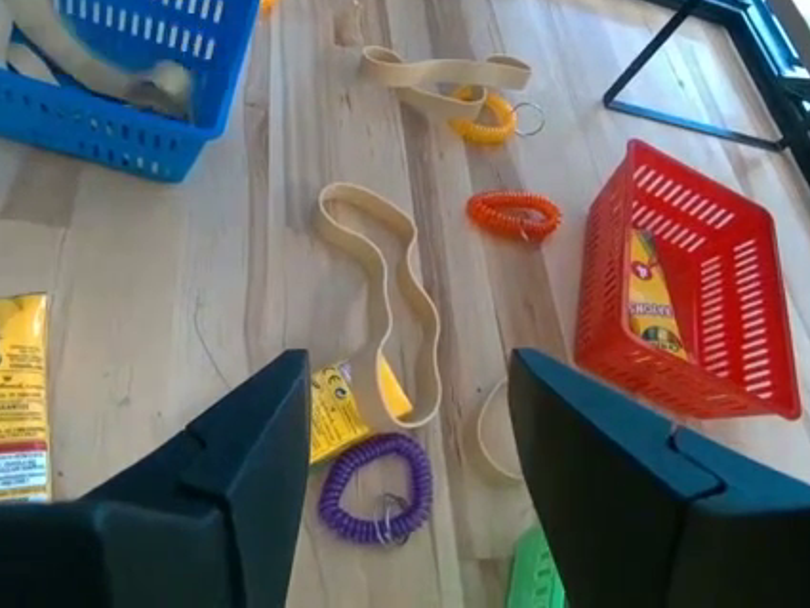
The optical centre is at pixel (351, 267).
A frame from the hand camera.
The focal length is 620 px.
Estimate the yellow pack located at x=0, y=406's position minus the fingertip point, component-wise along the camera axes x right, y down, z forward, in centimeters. [-14.2, 3.3, 11.2]
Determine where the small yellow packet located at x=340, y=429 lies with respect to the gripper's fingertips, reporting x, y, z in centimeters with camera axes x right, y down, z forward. [-2.1, 5.5, 16.3]
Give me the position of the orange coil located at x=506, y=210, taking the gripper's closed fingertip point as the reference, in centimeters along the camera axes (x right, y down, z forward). [8.0, -5.2, 28.7]
